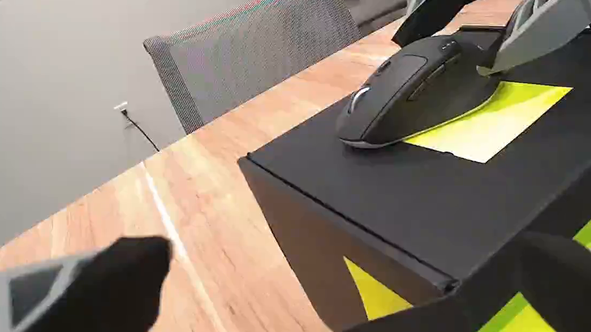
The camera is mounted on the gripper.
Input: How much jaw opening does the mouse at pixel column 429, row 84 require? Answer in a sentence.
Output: The width of the mouse at pixel column 429, row 84 is 5 cm.
